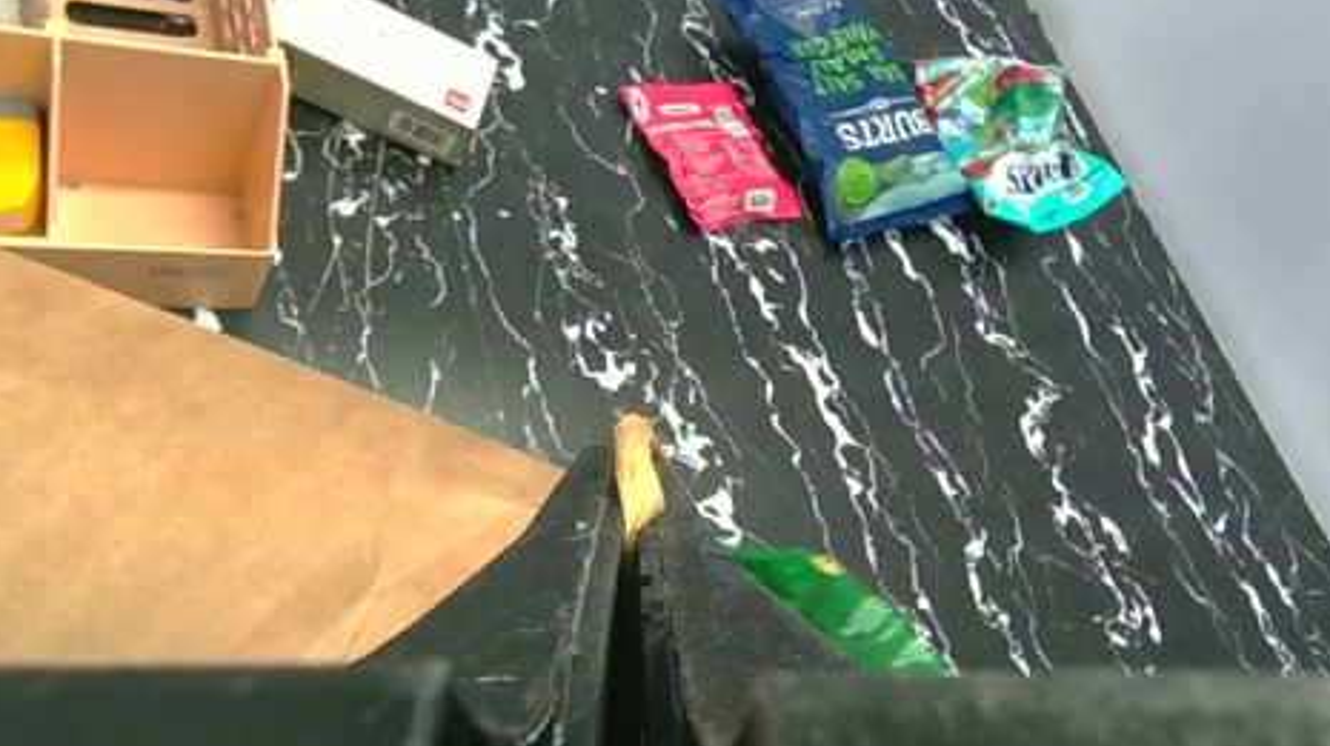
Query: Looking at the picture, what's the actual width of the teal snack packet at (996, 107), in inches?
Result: About 3.2 in
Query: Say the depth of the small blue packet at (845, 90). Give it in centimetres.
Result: About 71.6 cm
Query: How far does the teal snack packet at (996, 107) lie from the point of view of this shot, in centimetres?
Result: About 77.6 cm
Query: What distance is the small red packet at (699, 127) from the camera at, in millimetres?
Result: About 672 mm
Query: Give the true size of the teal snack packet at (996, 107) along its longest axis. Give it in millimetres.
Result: About 136 mm
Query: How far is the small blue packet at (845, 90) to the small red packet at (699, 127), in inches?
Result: About 4.3 in
